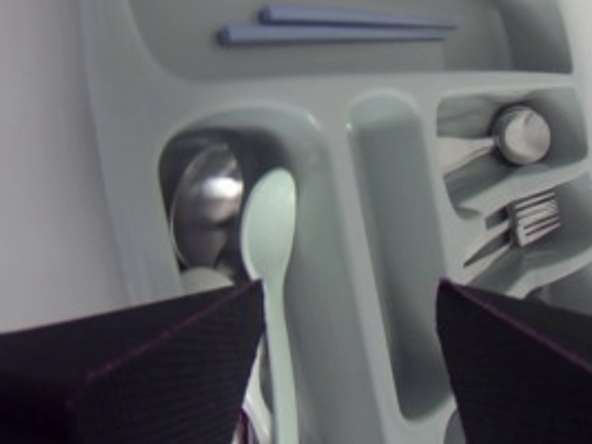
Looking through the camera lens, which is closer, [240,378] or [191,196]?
[240,378]

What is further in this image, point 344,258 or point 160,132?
point 344,258

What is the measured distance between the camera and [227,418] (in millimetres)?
108

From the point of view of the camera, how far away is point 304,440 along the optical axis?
19.3cm

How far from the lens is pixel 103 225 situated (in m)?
0.15

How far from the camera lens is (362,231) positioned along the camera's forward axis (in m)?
0.16

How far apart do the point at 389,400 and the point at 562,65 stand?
0.30 metres

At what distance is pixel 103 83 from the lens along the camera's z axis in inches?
4.55

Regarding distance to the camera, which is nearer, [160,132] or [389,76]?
[160,132]

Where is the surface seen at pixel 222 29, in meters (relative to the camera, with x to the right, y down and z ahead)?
(-0.028, -0.070, 0.176)

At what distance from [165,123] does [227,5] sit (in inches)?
3.16

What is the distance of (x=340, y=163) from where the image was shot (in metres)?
0.16

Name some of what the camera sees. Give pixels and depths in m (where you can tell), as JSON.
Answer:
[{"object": "metal spoon", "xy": [207, 198], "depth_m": 0.153}, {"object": "organizer", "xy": [111, 52], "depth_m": 0.116}, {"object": "pale spoon", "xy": [278, 320]}]

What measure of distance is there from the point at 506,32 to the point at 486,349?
343 millimetres

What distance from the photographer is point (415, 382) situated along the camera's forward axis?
20.2 cm

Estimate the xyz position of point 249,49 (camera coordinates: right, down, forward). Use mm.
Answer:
(-19, -66, 187)

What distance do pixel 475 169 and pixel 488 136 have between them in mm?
32

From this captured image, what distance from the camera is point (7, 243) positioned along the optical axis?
125mm
